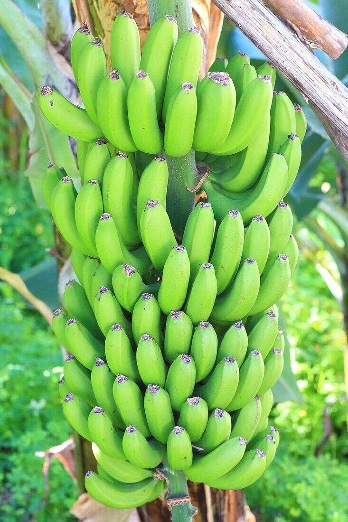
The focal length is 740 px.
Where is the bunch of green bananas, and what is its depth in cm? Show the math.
Location: (159, 289)
Edges: (159, 494), (170, 19)
Size in pixels = sqrt((170 - 159)^2 + (494 - 19)^2) = 475 px
Real size ≈ 80.0 cm
Depth = focal length * real size / size in pixels = 740 * 80.0 / 475 = 124.6 cm
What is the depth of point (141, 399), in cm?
126.1
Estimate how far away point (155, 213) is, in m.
1.199
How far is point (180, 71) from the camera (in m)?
1.177
